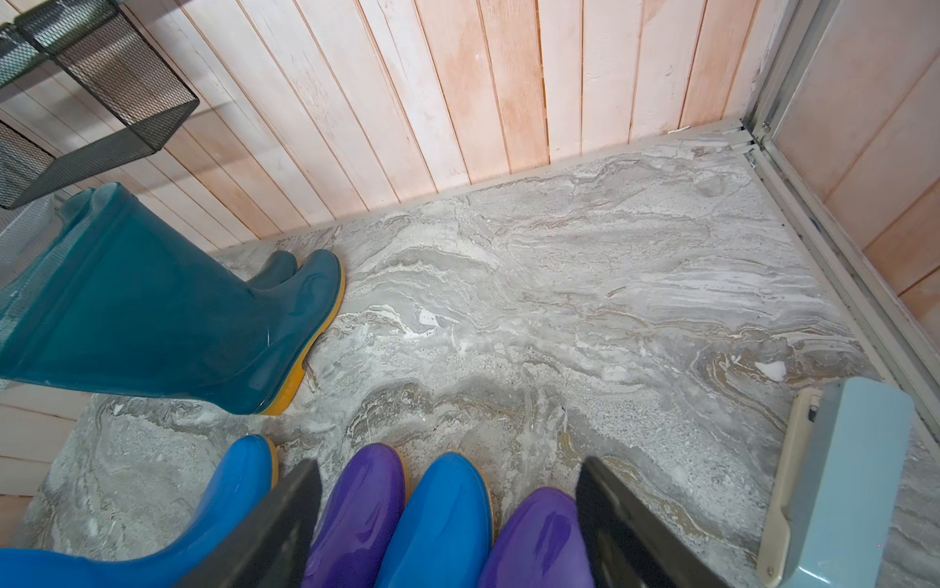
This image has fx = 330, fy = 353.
[request] When the outermost teal boot at 125,315 is spotted before the purple glossy rubber boot at 367,499 during a straight side-to-side glance across the photo, toward which side, left or right, is the glance moving?
[reply] right
[request] Which side of the outermost teal boot at 125,315 do I nudge, left or right, so it ends up farther from the middle of the image?
[reply] right
[request] If y increases upward from the bottom of the image, is the y of the purple glossy rubber boot at 367,499 minus the y of the outermost teal boot at 125,315 negative or positive?
[reply] negative
